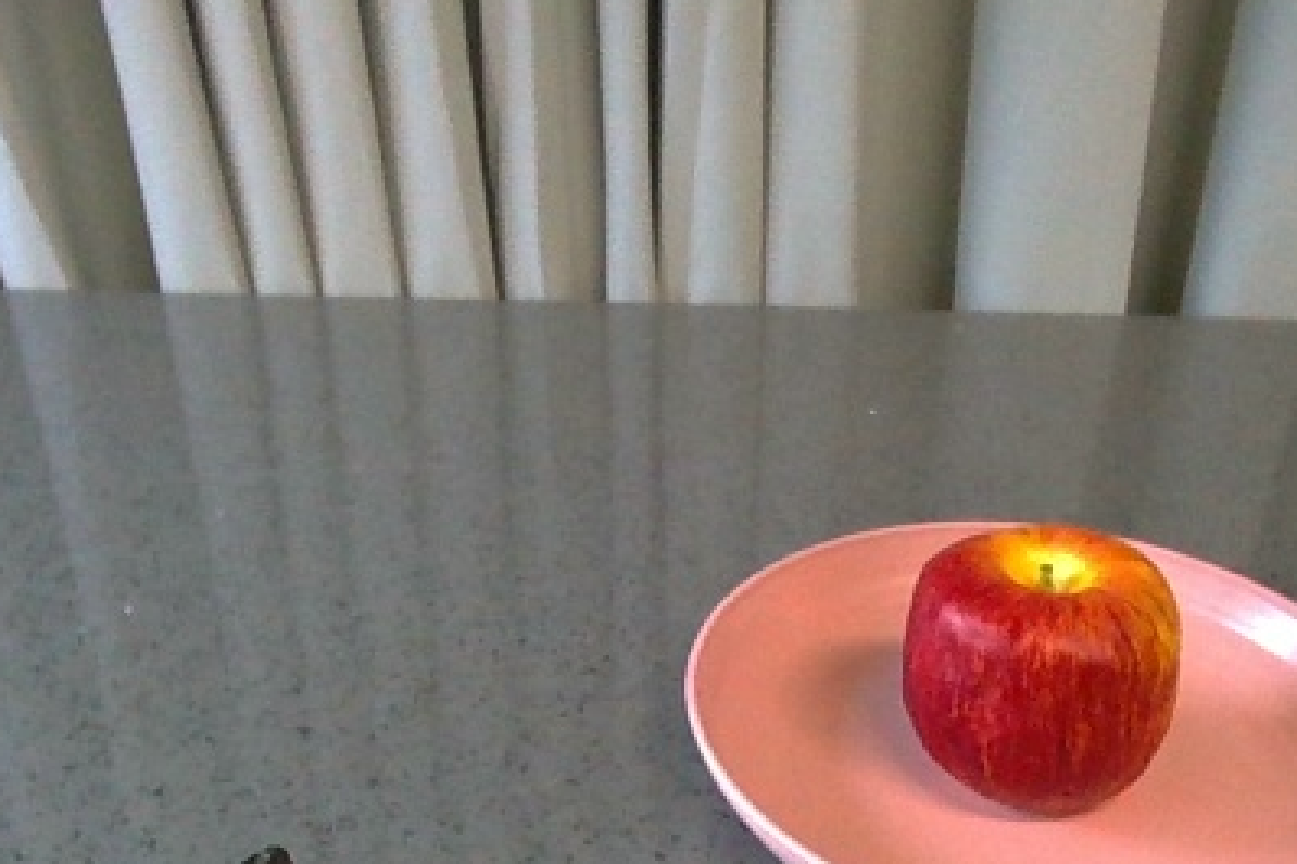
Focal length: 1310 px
Operator: If I push the apple from its left side, will it move away from the centre or toward the centre of the photo?
Options: away from the centre | toward the centre
Robot: away from the centre
Operator: If one sentence says the apple is not left of centre and another says the apple is not right of centre, which sentence is wrong, the second or the first?
Options: the second | the first
Robot: the second
